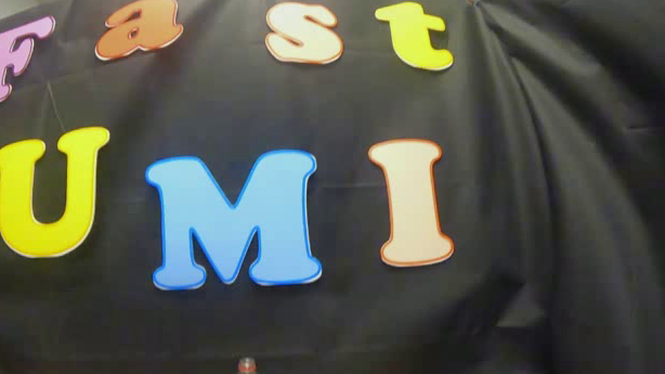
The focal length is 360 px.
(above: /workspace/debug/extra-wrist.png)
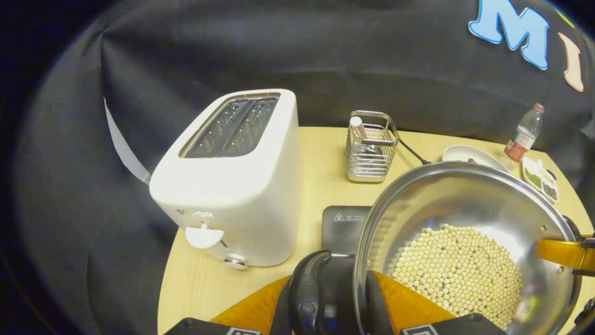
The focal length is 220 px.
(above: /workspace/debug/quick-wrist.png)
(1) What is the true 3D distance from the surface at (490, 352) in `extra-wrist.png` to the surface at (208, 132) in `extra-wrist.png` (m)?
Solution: 0.877 m or so.
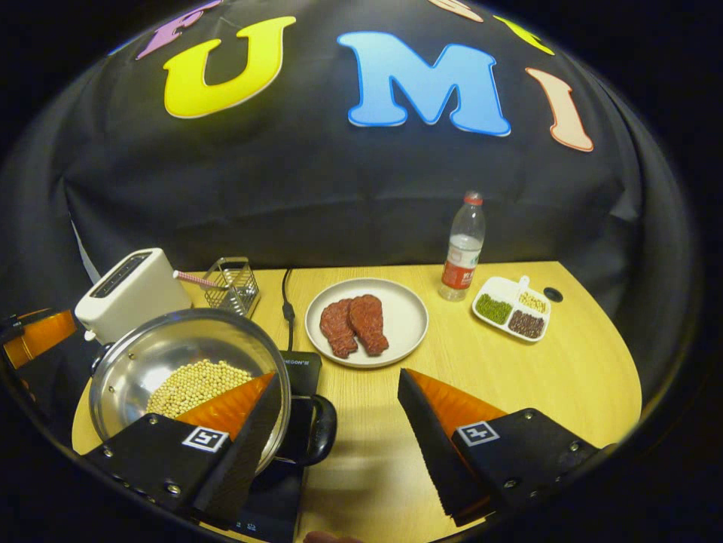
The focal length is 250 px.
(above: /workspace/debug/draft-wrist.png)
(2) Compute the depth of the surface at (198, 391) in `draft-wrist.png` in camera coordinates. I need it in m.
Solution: Looks like 0.202 m.
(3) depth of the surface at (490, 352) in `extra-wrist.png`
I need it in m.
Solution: 0.707 m or so.
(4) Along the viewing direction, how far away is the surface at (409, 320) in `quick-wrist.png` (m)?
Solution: Close to 0.063 m.
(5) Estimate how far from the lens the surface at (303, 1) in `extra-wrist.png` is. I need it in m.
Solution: 0.787 m.
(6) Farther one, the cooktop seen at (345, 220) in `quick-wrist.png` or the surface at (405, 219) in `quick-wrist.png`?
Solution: That's the cooktop seen at (345, 220) in `quick-wrist.png`.
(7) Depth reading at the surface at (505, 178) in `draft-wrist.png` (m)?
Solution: Depth: 0.453 m.
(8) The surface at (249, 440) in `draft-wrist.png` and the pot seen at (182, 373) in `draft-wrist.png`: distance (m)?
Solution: Looks like 0.247 m.
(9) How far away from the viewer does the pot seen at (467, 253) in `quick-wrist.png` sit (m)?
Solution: I'd say 0.168 m.
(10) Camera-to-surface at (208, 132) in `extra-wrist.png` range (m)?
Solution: Depth: 0.696 m.
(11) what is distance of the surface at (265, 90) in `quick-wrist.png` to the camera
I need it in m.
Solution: About 0.281 m from the camera.
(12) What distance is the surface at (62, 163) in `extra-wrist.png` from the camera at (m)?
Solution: Roughly 0.613 m from the viewpoint.
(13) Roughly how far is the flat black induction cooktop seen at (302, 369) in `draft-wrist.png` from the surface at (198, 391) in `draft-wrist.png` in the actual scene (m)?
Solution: Around 0.139 m, point to point.
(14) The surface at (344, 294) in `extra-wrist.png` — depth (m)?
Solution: About 0.697 m.
